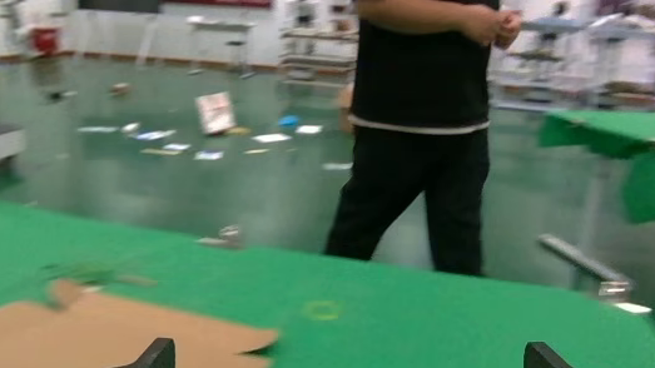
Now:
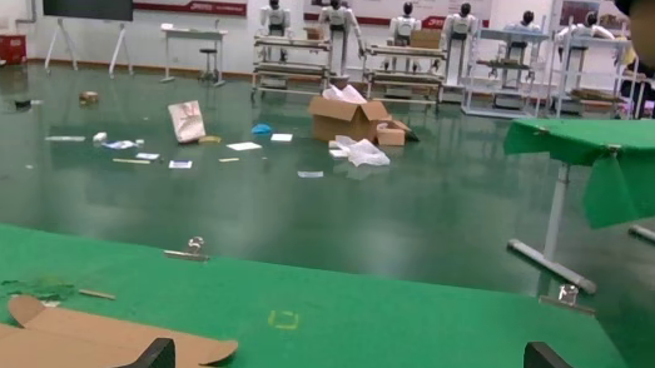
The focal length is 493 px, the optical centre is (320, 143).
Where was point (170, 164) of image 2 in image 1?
[199, 155]
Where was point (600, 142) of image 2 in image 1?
[638, 135]
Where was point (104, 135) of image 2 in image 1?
[134, 126]
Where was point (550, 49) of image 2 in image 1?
[584, 40]
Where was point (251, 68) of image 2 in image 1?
[277, 60]
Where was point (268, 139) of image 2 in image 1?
[295, 131]
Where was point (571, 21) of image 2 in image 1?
[607, 12]
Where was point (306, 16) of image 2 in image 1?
[333, 8]
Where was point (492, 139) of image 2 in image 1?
[524, 132]
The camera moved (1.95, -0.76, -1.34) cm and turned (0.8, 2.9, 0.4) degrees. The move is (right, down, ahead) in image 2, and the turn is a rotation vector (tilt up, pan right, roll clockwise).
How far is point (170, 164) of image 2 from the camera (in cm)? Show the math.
Match in image 1: (199, 155)
Lens distortion: small
Corrected for the turn = (199, 155) rotated by (-0.8, -2.9, -0.4) degrees = (172, 163)
Shift in x = 172 - 170 = 2 px, too small to triangulate
Estimated depth ≈ 362.6 cm
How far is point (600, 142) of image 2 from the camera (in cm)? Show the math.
Match in image 1: (638, 135)
Lens distortion: small
Corrected for the turn = (638, 135) rotated by (-0.8, -2.9, -0.4) degrees = (604, 140)
Shift in x = 604 - 600 = 4 px, too small to triangulate
Estimated depth ≈ 187.3 cm
